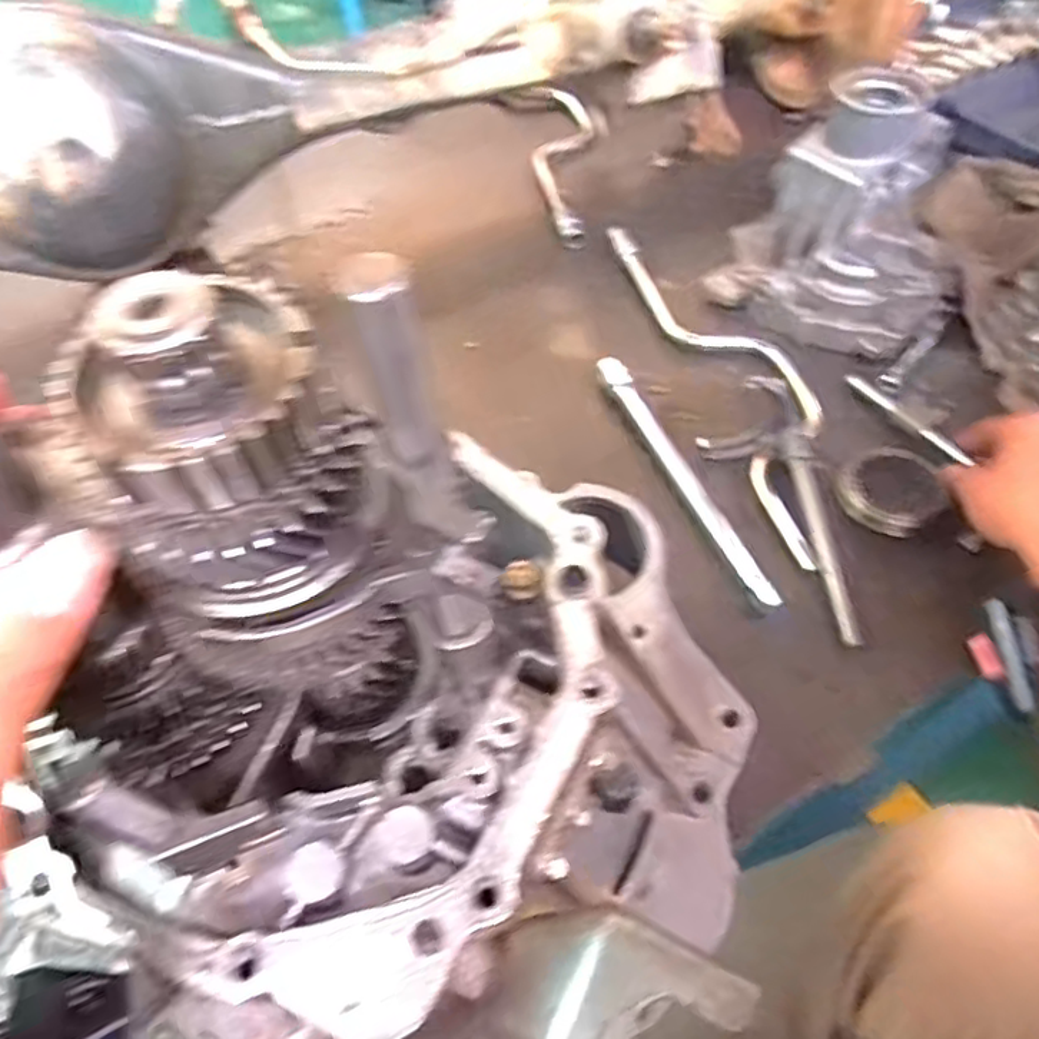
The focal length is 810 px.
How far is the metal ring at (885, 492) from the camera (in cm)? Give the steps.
Opposite edges: (835, 496), (950, 496)
True span ≈ 8.4 cm
Span in pixels = 950 − 835 = 115 px
Depth = focal length × true span ÷ span in pixels = 810 × 8.4 ÷ 115 = 59.2 cm
